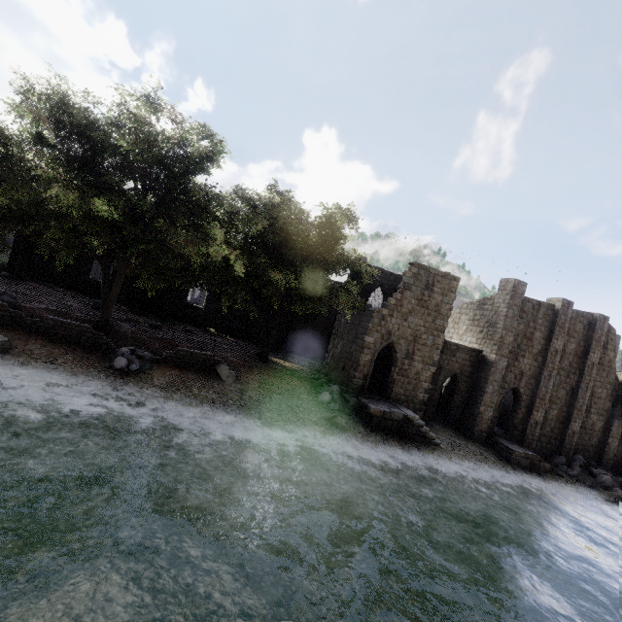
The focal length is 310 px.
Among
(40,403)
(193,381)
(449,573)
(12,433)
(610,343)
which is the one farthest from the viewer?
(610,343)

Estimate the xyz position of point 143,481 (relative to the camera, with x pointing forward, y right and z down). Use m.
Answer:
(9.12, -4.91, 5.00)

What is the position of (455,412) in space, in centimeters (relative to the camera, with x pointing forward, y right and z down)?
(2441, 1133, 797)

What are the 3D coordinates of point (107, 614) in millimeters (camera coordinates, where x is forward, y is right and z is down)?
(5766, -3775, 5630)

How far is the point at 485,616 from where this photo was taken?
860 cm

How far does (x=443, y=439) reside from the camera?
2150 centimetres

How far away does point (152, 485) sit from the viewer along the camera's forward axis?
29.7ft

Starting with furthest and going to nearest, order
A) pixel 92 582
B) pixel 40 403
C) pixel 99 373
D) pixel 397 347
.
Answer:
pixel 397 347
pixel 99 373
pixel 40 403
pixel 92 582

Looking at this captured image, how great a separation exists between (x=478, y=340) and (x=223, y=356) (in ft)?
67.1

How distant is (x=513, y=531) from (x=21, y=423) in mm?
19610

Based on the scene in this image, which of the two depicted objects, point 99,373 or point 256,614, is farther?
point 99,373

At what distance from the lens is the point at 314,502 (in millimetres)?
10859

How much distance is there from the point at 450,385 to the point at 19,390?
2816 centimetres

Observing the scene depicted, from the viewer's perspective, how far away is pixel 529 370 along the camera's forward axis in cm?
2498

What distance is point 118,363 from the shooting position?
13828 mm

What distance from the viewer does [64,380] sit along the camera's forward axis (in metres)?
12.0

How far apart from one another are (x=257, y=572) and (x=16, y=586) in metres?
4.71

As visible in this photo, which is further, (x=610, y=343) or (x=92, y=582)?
(x=610, y=343)

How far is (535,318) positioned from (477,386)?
7.19m

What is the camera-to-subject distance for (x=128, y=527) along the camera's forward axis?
7.63m

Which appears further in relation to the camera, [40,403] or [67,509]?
[40,403]

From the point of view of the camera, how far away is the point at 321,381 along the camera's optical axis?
21078mm

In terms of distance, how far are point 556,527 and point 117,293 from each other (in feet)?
84.1
